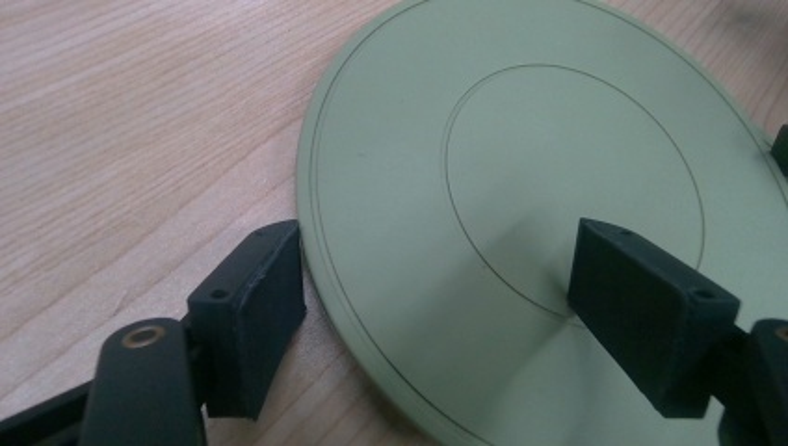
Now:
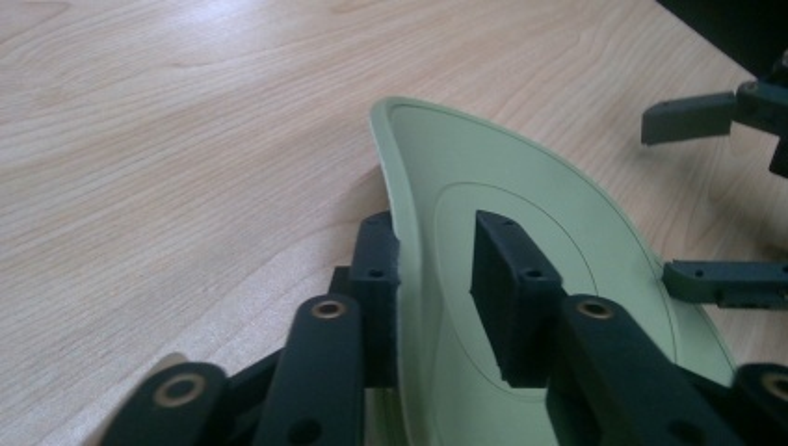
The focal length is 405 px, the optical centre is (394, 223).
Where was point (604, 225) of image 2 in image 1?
[694, 92]
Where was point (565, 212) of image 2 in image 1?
[645, 76]
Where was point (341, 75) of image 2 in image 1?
out of view
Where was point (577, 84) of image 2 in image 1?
out of view
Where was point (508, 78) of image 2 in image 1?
out of view
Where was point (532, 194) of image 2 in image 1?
[603, 53]
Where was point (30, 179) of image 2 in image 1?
out of view
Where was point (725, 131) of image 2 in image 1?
out of view
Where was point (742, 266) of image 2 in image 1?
moved
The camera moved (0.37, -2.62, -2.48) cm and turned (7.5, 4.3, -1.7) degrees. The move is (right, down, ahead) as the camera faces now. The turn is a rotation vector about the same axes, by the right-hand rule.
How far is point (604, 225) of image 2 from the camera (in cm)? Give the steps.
Same point in image 1: (694, 92)
Lens distortion: small
Without the rotation = (694, 92) rotated by (-7.5, -4.3, 1.7) degrees = (644, 161)
Shift in y = 161 − 225 = -64 px
Pixels from centre = 161 − 223 = -62 px
Depth = (focal length × move down − pixels from centre × move ahead) / shift = (405 × (-2.62) − (-62) × (-2.48)) / (-64) = (-1061.1 − 153.76) / (-64) = -1214.86 / (-64) = 19.0 cm
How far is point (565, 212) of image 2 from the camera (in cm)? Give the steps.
Same point in image 1: (645, 76)
Lens distortion: small
Without the rotation = (645, 76) rotated by (-7.5, -4.3, 1.7) degrees = (600, 145)
Shift in y = 145 − 212 = -67 px
Pixels from centre = 145 − 223 = -78 px
Depth = (focal length × move down − pixels from centre × move ahead) / shift = (405 × (-2.62) − (-78) × (-2.48)) / (-67) = (-1061.1 − 193.44) / (-67) = -1254.54 / (-67) = 18.7 cm
